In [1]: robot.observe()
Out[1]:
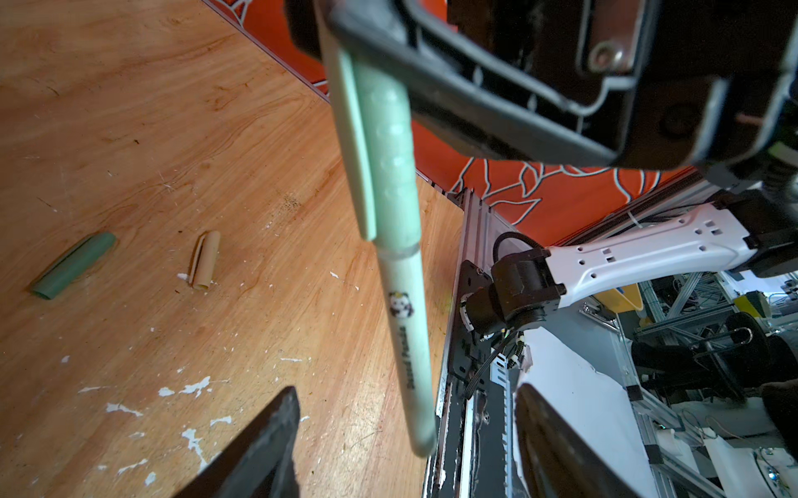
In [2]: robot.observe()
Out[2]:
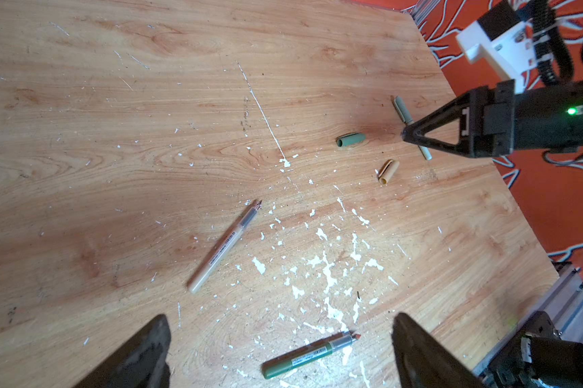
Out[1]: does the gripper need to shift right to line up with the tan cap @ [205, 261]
No

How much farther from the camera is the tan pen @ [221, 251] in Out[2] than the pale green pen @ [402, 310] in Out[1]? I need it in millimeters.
177 millimeters

